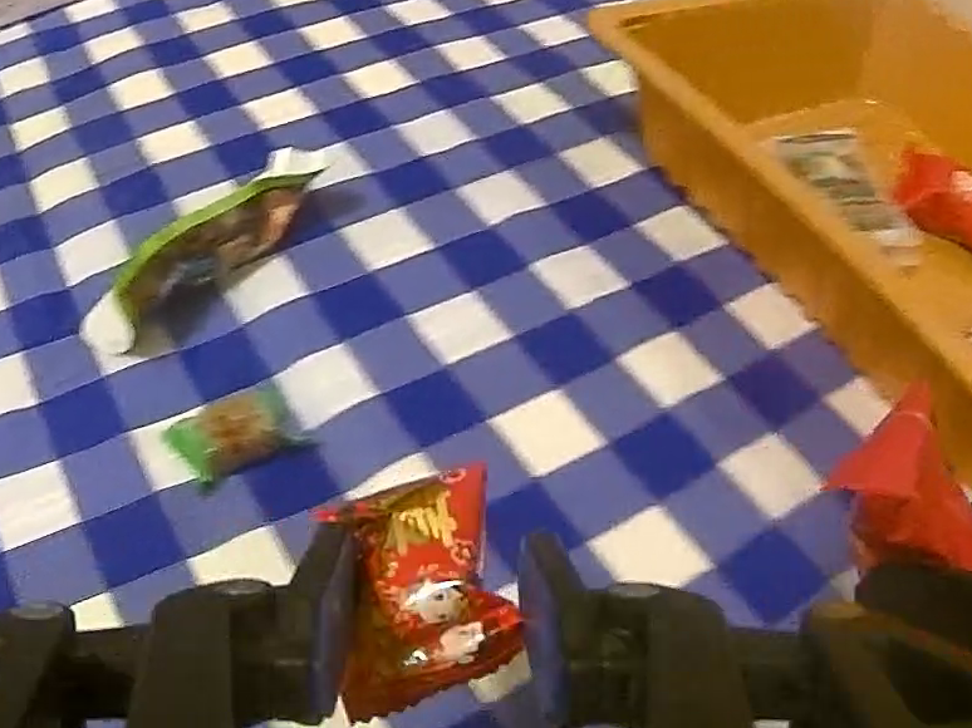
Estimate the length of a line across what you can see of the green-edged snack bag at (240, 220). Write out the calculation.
True span ≈ 11.5 cm
Edge pixels: (84, 331), (325, 161)
Apparent span = √((325 − 84)² + (331 − 161)²) = 295 px
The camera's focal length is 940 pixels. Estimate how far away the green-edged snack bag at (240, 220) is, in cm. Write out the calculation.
Depth = focal length × true span ÷ apparent span = 940 × 11.5 ÷ 295 = 36.6 cm
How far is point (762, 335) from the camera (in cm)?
34.0
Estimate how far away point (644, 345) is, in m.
0.34
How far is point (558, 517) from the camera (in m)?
0.28
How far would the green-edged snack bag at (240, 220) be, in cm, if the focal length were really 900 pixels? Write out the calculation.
Depth = focal length × true span ÷ apparent span = 900 × 11.5 ÷ 295 = 35.1 cm
